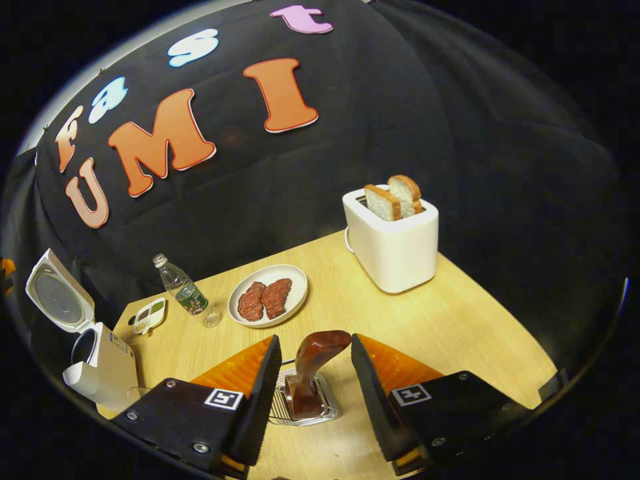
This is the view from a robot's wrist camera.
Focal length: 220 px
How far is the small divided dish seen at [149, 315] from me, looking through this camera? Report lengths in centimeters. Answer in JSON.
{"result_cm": 49.4}
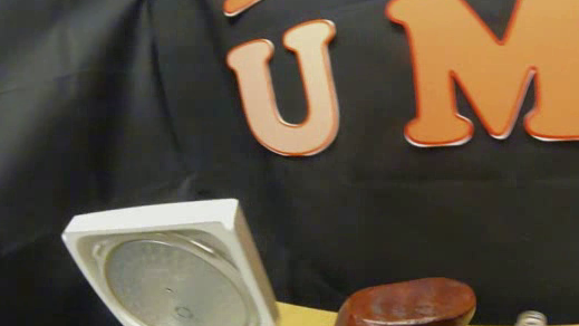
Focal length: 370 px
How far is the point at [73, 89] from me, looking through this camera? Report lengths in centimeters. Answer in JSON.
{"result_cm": 83.8}
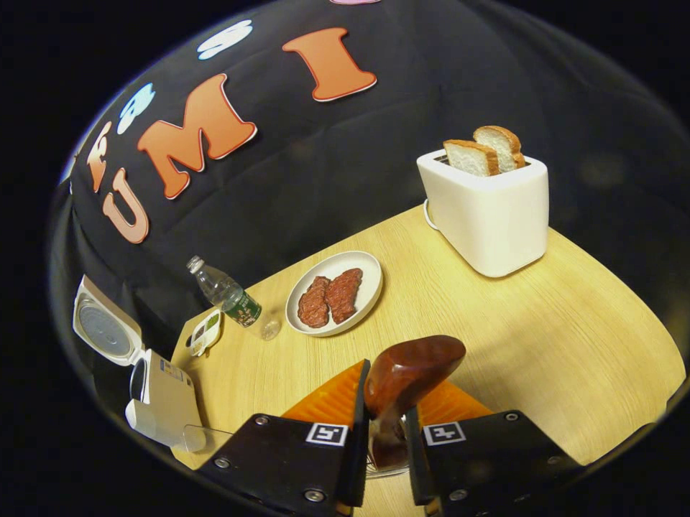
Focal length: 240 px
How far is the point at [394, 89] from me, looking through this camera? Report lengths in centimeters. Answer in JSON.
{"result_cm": 41.4}
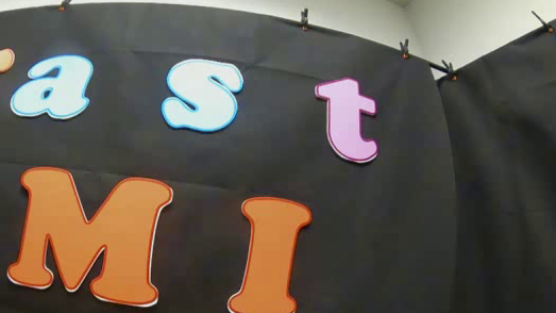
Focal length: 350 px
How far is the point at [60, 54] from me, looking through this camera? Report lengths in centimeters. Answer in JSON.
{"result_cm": 75.6}
